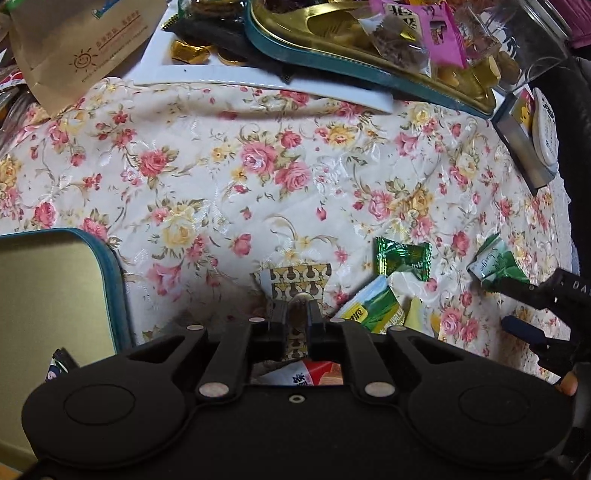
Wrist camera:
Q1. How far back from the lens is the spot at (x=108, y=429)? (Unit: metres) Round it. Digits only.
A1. 0.04

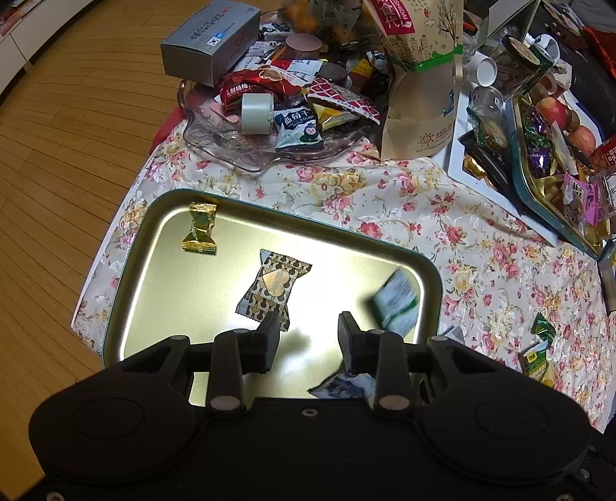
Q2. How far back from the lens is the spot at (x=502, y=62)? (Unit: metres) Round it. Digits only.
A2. 0.33

